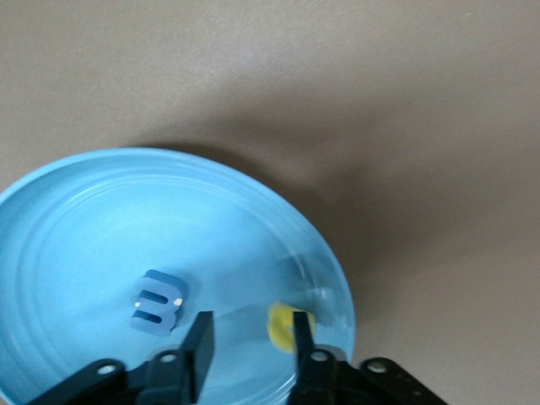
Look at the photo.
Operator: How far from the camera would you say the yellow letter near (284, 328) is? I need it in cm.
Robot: 18.0 centimetres
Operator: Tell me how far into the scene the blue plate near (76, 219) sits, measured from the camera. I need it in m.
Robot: 0.163 metres
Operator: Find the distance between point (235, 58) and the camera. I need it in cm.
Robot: 14.9 centimetres
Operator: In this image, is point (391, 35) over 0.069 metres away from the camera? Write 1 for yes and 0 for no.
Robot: 1
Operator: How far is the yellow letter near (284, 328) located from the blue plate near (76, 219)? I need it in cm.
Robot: 12.3 centimetres
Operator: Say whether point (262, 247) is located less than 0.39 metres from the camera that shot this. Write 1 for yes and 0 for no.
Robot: 1
